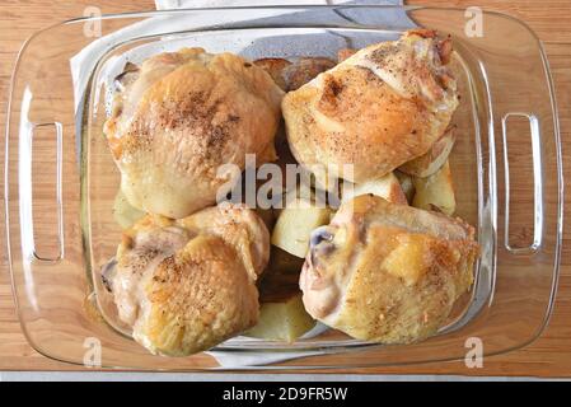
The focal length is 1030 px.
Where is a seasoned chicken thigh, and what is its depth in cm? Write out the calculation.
Location: (190, 127)
Edge pixels: (121, 182), (263, 70)
Size in pixels = √((263 - 121)² + (182 - 70)²) = 181 px
Physical size ≈ 10.8 cm
Depth = focal length · physical size / size in pixels = 1030 · 10.8 / 181 = 61.5 cm
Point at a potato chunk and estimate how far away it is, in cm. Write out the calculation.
Location: (379, 190)
Edge pixels: (343, 190), (401, 190)
Size in pixels = 401 - 343 = 58 px
Physical size ≈ 3.5 cm
Depth = focal length · physical size / size in pixels = 1030 · 3.5 / 58 = 62.2 cm
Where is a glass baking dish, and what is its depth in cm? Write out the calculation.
Location: (89, 177)
Edge pixels: (5, 185), (558, 173)
Size in pixels = √((558 - 5)² + (185 - 173)²) = 553 px
Physical size ≈ 37.8 cm
Depth = focal length · physical size / size in pixels = 1030 · 37.8 / 553 = 70.4 cm
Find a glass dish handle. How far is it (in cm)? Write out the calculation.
Location: (536, 183)
Edge pixels: (523, 112), (527, 253)
Size in pixels = √((527 - 523)² + (253 - 112)²) = 141 px
Physical size ≈ 9.5 cm
Depth = focal length · physical size / size in pixels = 1030 · 9.5 / 141 = 69.4 cm
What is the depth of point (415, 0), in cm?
75.9
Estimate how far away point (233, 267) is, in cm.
61.2
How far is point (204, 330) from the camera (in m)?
0.608
